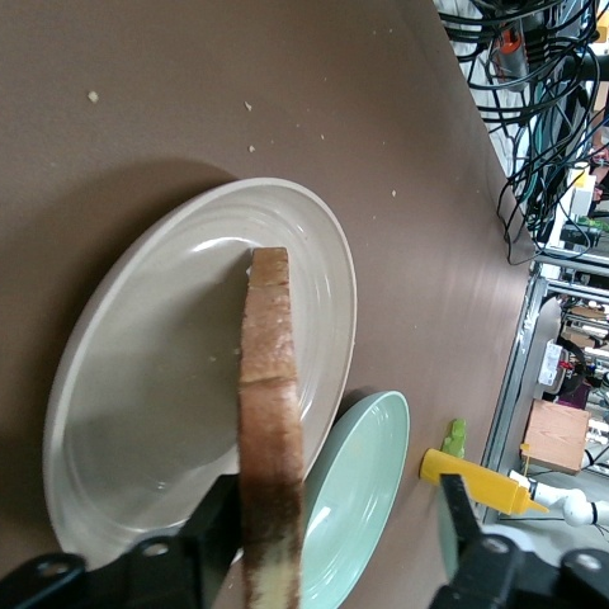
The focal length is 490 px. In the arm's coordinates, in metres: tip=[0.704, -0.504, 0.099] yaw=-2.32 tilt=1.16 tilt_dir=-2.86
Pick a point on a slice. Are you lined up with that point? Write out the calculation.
Slice: at (270, 432)
Spot straight below the gripper: (136, 406)
Offset right in the image ≈ -0.014 m, after correcting for the viewing angle (in raw pixels, the point is right of the landing spot)
Offset up in the image ≈ 0.039 m, after correcting for the viewing angle (in raw pixels, the point is below the landing spot)
Image right, in the arm's axes = (cos(yaw), sin(yaw)) = (cos(-2.32), sin(-2.32)) = (-0.681, -0.732)
Image up, in the arm's axes = (-sin(yaw), cos(yaw)) = (0.732, -0.681)
Move = offset right · image right + offset up · image up = -0.014 · (-0.681, -0.732) + 0.039 · (0.732, -0.681) = (0.038, -0.016) m
Goal = tip + move = (0.704, -0.504) + (0.038, -0.016) = (0.742, -0.520) m
Length of the move = √(0.038² + (-0.016)²) = 0.041 m
Lined up (within 0.02 m)? 0.041 ≥ 0.02, so no
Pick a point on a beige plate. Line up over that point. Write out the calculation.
Beige plate: at (141, 418)
Spot straight below the gripper: (136, 406)
Offset right in the image ≈ 0.000 m
Offset up in the image ≈ -0.006 m
Image right, in the arm's axes = (cos(yaw), sin(yaw)) = (cos(-2.32), sin(-2.32)) = (-0.681, -0.732)
Image up, in the arm's axes = (-sin(yaw), cos(yaw)) = (0.732, -0.681)
Move = offset right · image right + offset up · image up = 0.000 · (-0.681, -0.732) + (-0.006) · (0.732, -0.681) = (-0.004, 0.004) m
Goal = tip + move = (0.704, -0.504) + (-0.004, 0.004) = (0.700, -0.500) m
Length of the move = √((-0.004)² + 0.004²) = 0.006 m
Lined up before moving (within 0.02 m)? 0.006 < 0.02, so yes
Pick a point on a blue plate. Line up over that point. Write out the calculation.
Blue plate: at (352, 482)
Spot straight below the gripper: (136, 406)
Offset right in the image ≈ 0.164 m
Offset up in the image ≈ -0.242 m
Image right, in the arm's axes = (cos(yaw), sin(yaw)) = (cos(-2.32), sin(-2.32)) = (-0.681, -0.732)
Image up, in the arm's axes = (-sin(yaw), cos(yaw)) = (0.732, -0.681)
Move = offset right · image right + offset up · image up = 0.164 · (-0.681, -0.732) + (-0.242) · (0.732, -0.681) = (-0.289, 0.045) m
Goal = tip + move = (0.704, -0.504) + (-0.289, 0.045) = (0.415, -0.459) m
Length of the move = √((-0.289)² + 0.045²) = 0.292 m
Lined up before moving (within 0.02 m)? 0.292 ≥ 0.02, so no
